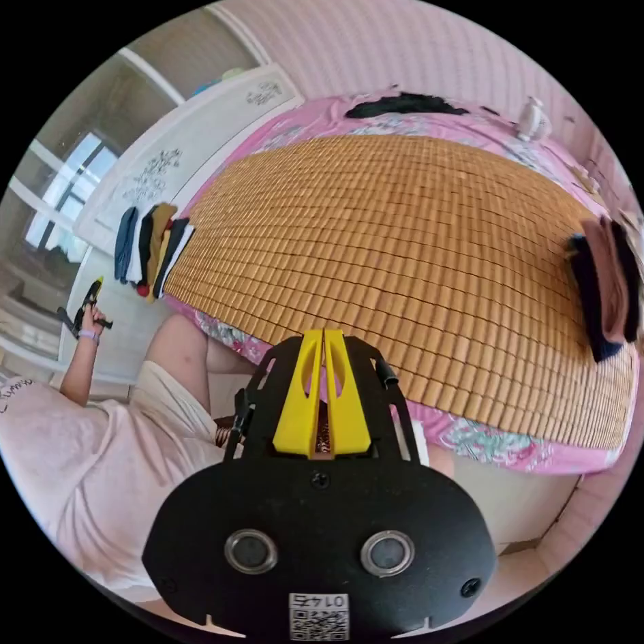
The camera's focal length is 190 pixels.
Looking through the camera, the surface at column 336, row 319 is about 0.312 m away.
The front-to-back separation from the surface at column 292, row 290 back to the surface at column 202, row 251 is 0.189 m.
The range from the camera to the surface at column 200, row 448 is 0.253 m.
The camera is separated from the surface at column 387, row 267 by 0.314 m.
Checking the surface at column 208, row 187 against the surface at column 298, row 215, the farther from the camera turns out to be the surface at column 208, row 187.
